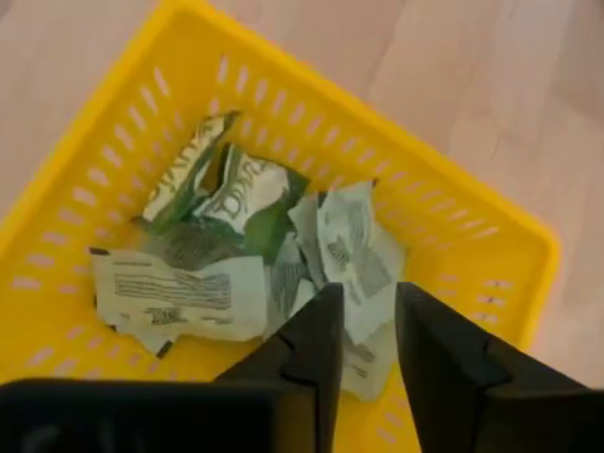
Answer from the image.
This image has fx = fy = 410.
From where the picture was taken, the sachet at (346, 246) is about 15.0 centimetres away.
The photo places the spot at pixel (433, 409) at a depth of 7.4 centimetres.
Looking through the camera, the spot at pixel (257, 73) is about 12.8 centimetres away.
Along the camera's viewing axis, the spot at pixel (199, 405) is 3.5 centimetres out.
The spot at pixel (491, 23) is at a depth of 21.8 centimetres.
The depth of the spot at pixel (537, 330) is 20.0 centimetres.
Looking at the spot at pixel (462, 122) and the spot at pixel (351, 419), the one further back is the spot at pixel (462, 122).
